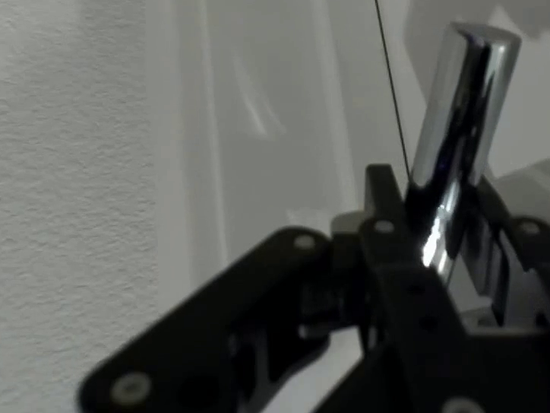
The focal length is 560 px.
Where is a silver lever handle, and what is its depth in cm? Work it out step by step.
Pixel: (479, 47)
Edges: (419, 140), (487, 159)
Size in the image = √((487 − 419)² + (159 − 140)²) = 71 px
True size ≈ 1.8 cm
Distance = focal length × true size / size in the image = 560 × 1.8 / 71 = 14.2 cm
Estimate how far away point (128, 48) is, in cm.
38.8
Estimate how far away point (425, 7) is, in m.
0.28
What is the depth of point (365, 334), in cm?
11.4
